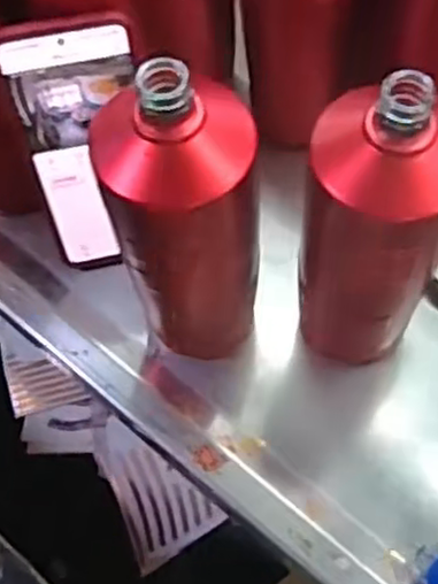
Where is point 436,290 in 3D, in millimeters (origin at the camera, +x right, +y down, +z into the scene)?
(151, -1, 524)

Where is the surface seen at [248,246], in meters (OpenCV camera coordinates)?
(0.018, -0.025, 0.445)

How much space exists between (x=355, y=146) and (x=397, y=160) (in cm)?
2.1

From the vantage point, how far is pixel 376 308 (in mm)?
448

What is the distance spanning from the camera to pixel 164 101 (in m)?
0.357

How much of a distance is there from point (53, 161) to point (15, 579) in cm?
31.8

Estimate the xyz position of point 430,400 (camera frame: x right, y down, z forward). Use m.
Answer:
(0.281, 0.144, 0.981)

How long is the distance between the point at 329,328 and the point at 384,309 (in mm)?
52

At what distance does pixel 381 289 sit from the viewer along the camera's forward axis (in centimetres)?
42.3

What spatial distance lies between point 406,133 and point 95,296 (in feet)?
0.923

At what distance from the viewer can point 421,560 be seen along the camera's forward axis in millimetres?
439

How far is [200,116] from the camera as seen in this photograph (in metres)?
0.369

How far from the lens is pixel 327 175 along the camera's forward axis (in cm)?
37.5

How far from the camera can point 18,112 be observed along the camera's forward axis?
47.9cm

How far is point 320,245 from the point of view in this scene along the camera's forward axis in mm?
420

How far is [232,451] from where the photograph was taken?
1.590 ft
